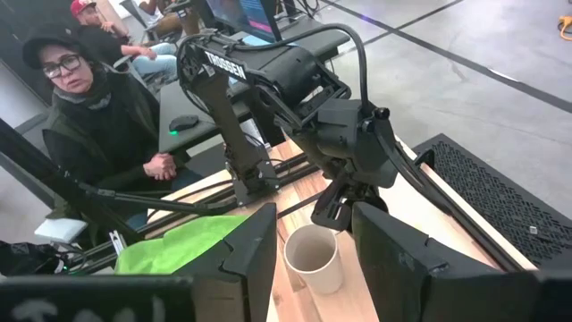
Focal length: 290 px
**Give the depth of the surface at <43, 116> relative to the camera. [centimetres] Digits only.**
125.9

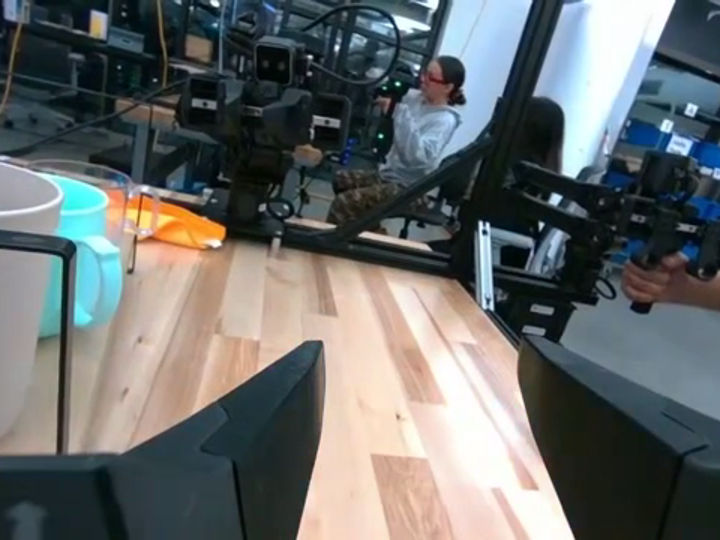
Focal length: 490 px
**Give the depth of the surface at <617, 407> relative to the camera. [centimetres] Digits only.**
6.9

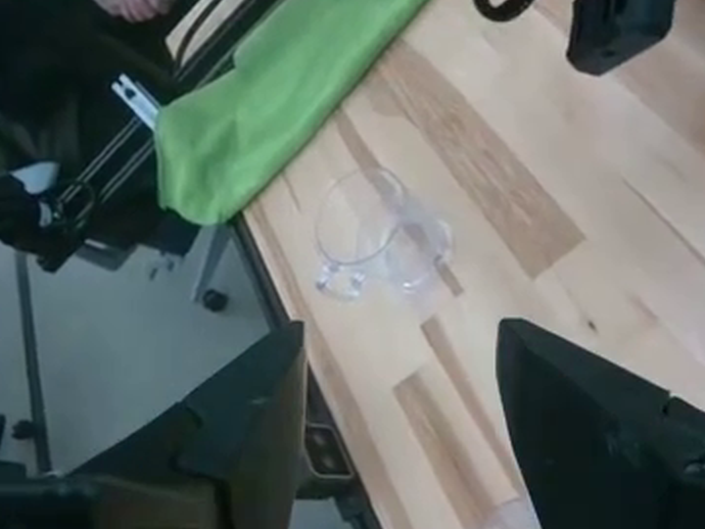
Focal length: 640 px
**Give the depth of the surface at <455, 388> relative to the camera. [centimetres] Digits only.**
45.1

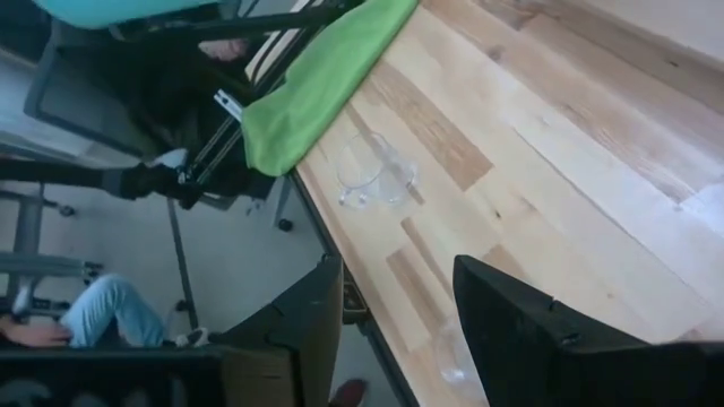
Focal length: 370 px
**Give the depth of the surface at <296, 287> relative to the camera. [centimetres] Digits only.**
8.3

